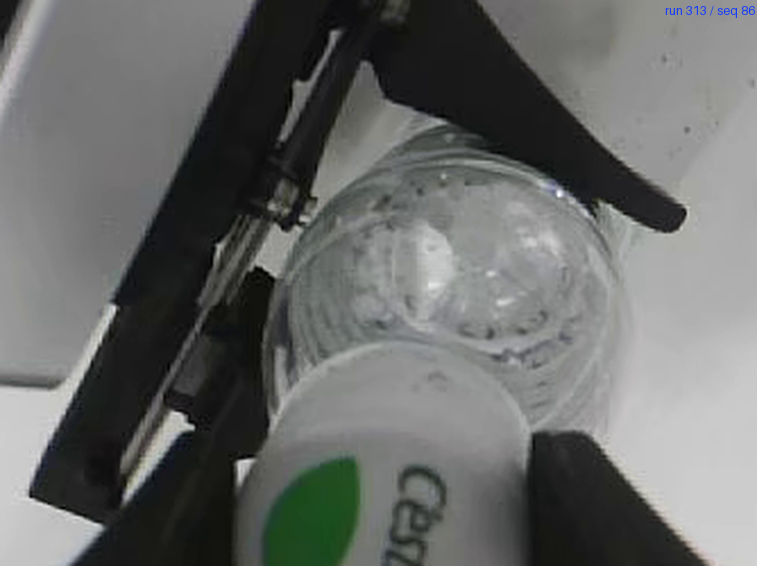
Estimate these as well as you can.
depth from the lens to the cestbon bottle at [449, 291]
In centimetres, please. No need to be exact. 17 centimetres.
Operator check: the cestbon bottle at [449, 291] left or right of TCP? Right.
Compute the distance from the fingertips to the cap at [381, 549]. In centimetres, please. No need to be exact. 1 centimetre.
